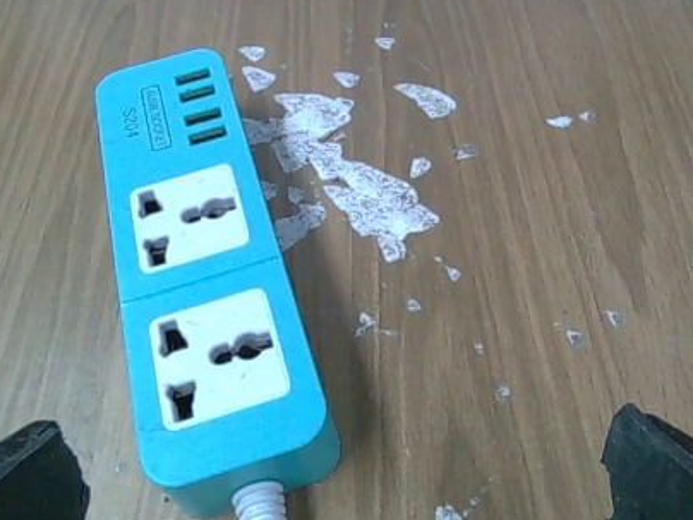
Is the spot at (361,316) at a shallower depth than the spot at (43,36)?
yes

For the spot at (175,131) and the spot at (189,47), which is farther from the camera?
the spot at (189,47)

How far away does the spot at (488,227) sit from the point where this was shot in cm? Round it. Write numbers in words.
twenty-three centimetres

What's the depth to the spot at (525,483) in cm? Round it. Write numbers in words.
nineteen centimetres

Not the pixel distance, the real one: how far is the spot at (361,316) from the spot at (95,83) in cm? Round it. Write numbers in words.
seventeen centimetres

